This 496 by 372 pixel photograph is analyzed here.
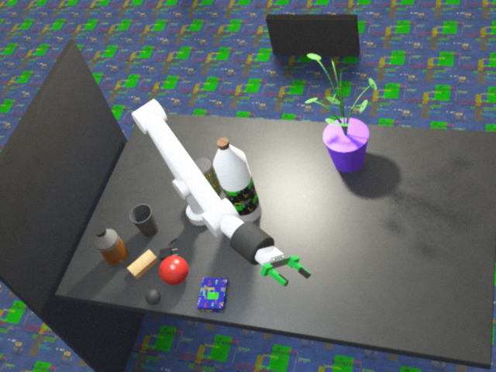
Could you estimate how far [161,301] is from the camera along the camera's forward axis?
68.41 inches

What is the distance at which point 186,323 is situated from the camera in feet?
8.55

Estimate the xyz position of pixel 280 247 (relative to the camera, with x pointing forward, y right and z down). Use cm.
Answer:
(176.5, 9.0, 17.2)

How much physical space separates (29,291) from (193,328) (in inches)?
33.33

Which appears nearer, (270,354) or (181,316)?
(181,316)

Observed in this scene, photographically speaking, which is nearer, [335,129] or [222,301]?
[222,301]

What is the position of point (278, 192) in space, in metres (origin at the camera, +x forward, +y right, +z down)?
(1.883, 0.091, 0.020)

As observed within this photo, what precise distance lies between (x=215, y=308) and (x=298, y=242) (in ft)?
0.98

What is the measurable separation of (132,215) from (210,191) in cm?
42.3

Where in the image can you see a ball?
(153,297)

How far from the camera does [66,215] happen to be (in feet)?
6.76

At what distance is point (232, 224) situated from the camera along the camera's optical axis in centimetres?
144.0

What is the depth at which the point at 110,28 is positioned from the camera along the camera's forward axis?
3965 mm

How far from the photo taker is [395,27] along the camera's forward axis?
11.288ft

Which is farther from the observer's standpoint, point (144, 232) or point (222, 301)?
point (144, 232)

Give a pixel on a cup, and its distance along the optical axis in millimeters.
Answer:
[144, 219], 1885 millimeters

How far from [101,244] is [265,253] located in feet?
1.91

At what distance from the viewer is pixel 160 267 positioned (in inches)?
68.02

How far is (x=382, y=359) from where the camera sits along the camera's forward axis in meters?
2.35
